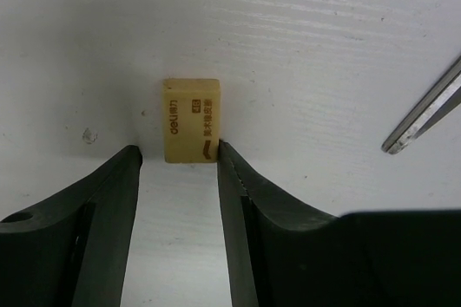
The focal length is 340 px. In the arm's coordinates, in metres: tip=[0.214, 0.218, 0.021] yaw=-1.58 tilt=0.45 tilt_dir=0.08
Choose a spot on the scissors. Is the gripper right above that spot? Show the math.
Scissors: at (447, 93)
Where the gripper would land: (178, 150)
Error right in the picture ≈ 0.109 m
Error up in the picture ≈ 0.027 m
Picture right, in the arm's axes = (cos(yaw), sin(yaw)) = (cos(-1.58), sin(-1.58)) = (-0.009, -1.000)
Picture up, in the arm's axes = (-sin(yaw), cos(yaw)) = (1.000, -0.009)
Move = error right × picture right + error up × picture up = 0.109 × (-0.009, -1.000) + 0.027 × (1.000, -0.009) = (0.026, -0.109) m
New position = tip + move = (0.214, 0.218) + (0.026, -0.109) = (0.240, 0.109) m
Distance to move = √(0.026² + (-0.109)²) = 0.112 m
Lined up (within 0.02 m)? 0.112 ≥ 0.02, so no
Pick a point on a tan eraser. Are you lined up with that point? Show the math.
Tan eraser: at (191, 100)
Where the gripper would land: (178, 150)
Error right in the picture ≈ 0.006 m
Error up in the picture ≈ 0.027 m
Picture right, in the arm's axes = (cos(yaw), sin(yaw)) = (cos(-1.58), sin(-1.58)) = (-0.009, -1.000)
Picture up, in the arm's axes = (-sin(yaw), cos(yaw)) = (1.000, -0.009)
Move = error right × picture right + error up × picture up = 0.006 × (-0.009, -1.000) + 0.027 × (1.000, -0.009) = (0.027, -0.006) m
New position = tip + move = (0.214, 0.218) + (0.027, -0.006) = (0.241, 0.212) m
Distance to move = √(0.027² + (-0.006)²) = 0.028 m
Lined up (within 0.02 m)? 0.028 ≥ 0.02, so no
